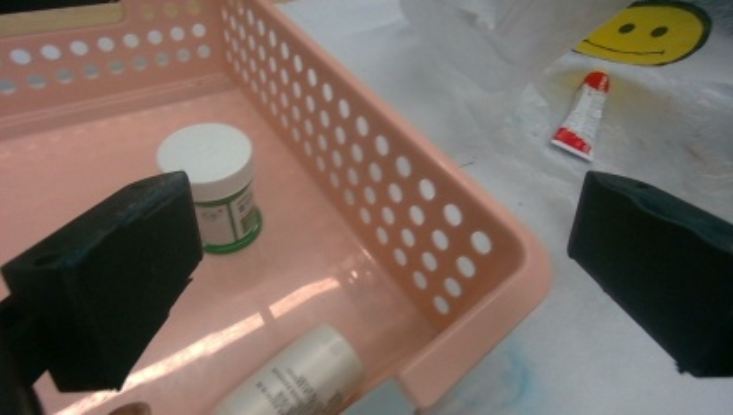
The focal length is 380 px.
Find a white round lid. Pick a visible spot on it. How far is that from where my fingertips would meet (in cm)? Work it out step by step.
Where the fingertips would meet: pixel (383, 191), depth ≈ 10.8 cm
White round lid: pixel (206, 149), depth ≈ 16.7 cm
Forward = object depth - fingertip depth = 16.7 - 10.8 = 5.9 cm
Right of the fingertips ≈ -7.6 cm
Down from the fingertips ≈ -2.2 cm
Distance = √(forward² + right² + down²) = √(5.9² + (-7.6)² + (-2.2)²) = 9.9 cm
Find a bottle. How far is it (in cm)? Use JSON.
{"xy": [306, 381], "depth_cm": 13.2}
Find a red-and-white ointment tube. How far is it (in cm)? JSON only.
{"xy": [573, 139], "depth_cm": 29.0}
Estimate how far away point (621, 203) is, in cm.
7.2
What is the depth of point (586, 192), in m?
0.080
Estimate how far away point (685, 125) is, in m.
0.334
